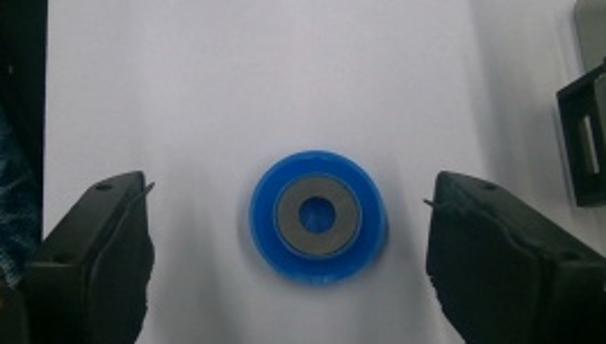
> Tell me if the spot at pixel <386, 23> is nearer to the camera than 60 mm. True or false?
False.
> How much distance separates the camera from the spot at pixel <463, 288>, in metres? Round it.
0.08 m or so.
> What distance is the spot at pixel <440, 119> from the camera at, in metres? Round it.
0.12 m or so.
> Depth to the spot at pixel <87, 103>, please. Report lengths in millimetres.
117 mm, roughly.
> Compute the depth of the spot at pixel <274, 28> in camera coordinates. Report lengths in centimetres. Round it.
Close to 12 cm.
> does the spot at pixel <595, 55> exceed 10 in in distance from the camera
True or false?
False.
